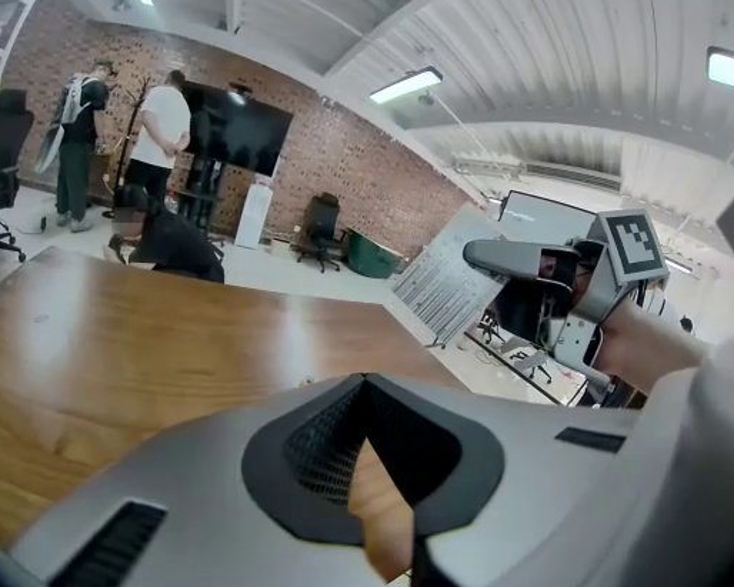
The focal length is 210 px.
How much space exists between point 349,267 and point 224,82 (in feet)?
10.997

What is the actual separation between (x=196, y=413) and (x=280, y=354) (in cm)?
18.0

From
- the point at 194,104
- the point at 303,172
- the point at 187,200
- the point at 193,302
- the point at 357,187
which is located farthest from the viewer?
the point at 357,187

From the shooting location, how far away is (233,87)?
1363mm

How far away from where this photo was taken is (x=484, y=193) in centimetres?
462.9

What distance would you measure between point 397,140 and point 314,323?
4.001 meters

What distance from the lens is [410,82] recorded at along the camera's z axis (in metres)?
1.563

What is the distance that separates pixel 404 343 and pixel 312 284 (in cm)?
207.9

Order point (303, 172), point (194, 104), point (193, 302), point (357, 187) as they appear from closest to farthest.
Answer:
point (193, 302) < point (194, 104) < point (303, 172) < point (357, 187)

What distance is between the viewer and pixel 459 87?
1.785 metres

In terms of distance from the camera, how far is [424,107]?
2.562 meters

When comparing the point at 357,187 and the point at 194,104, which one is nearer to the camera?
the point at 194,104

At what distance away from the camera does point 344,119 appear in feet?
8.740

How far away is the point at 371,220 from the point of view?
3.854 m

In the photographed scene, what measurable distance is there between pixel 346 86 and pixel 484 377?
4.331 meters

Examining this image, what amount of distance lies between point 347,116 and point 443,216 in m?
3.166

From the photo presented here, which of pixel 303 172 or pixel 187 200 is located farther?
pixel 303 172

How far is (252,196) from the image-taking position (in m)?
2.303

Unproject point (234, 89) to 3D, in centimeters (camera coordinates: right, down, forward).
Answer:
(-138.2, -203.2, 140.2)

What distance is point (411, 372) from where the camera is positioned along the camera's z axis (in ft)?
1.649

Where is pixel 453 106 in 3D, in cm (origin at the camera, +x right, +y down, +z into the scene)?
(123.4, -259.2, 222.3)

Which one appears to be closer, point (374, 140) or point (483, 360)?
point (483, 360)

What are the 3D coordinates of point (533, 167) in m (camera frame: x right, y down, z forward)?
(2.687, -1.926, 2.556)
